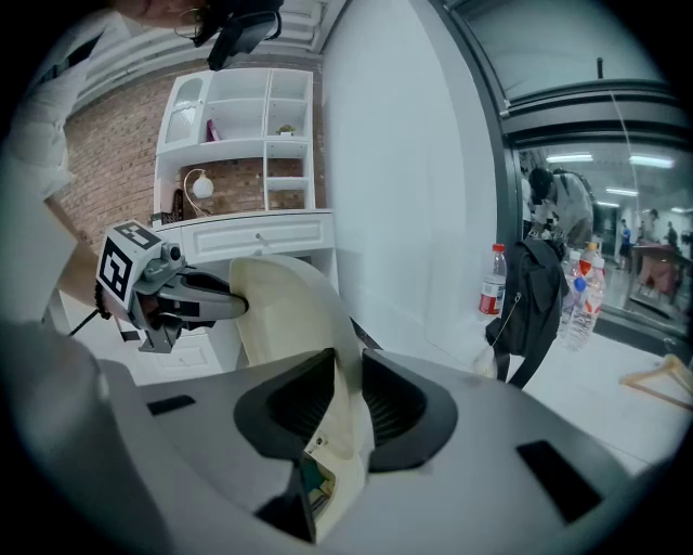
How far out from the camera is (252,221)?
0.57 meters

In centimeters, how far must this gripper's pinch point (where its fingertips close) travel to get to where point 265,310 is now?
9.3

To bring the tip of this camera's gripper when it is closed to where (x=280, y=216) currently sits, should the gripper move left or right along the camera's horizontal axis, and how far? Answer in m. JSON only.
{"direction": "left", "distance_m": 0.264}

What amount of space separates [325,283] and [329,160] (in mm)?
1326

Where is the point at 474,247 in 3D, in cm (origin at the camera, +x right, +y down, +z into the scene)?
(33.4, -6.0, 37.1)

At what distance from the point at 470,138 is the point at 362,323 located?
0.97 meters

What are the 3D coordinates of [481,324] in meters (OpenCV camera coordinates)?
(0.372, 0.152, 0.375)

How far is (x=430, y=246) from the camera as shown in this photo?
45.6 cm

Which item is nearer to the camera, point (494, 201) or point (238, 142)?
point (494, 201)

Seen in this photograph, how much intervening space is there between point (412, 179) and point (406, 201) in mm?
74

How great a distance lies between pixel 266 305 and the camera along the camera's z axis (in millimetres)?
152

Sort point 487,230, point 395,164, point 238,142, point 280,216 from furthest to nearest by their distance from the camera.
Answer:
point 238,142
point 280,216
point 395,164
point 487,230

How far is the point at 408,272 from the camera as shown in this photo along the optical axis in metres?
0.56

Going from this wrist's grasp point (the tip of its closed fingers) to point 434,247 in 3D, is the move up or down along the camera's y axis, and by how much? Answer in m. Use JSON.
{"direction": "up", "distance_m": 0.118}

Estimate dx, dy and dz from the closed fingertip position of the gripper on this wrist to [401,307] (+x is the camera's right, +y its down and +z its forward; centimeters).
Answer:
(21.3, 9.3, 51.5)

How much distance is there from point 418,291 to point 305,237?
48.5cm

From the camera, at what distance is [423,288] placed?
503mm

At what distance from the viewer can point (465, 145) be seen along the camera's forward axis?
0.994 ft

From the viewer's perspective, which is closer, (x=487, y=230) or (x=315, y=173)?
(x=487, y=230)

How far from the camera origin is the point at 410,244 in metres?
0.53

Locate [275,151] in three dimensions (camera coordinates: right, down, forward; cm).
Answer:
(-51.0, -82.9, 93.8)

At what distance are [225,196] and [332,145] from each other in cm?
89.5

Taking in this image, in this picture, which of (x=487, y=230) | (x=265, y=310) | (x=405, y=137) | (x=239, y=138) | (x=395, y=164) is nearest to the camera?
(x=265, y=310)

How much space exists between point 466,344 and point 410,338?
0.23 metres

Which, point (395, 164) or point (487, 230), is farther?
point (395, 164)

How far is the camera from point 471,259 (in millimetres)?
374

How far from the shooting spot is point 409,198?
50.1 cm
